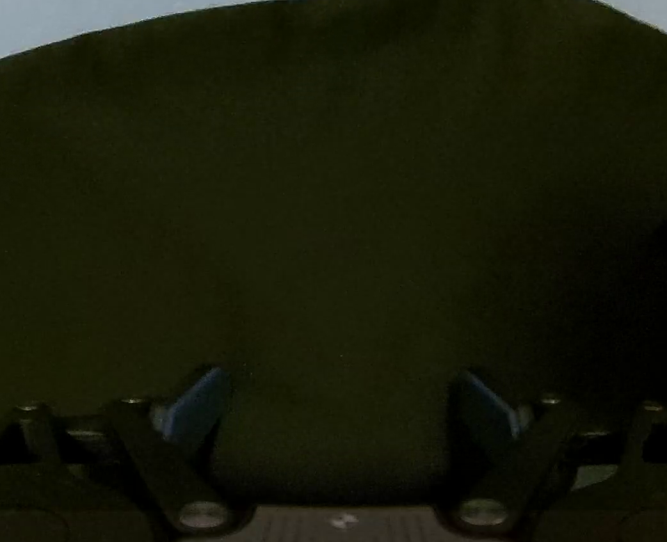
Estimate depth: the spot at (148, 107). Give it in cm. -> approx. 18.2 cm
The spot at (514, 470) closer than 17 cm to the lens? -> yes
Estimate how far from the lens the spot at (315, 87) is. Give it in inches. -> approx. 7.9 in
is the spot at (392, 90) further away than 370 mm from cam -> no
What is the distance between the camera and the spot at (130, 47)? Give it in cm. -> approx. 18.1 cm
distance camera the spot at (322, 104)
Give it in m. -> approx. 0.198 m
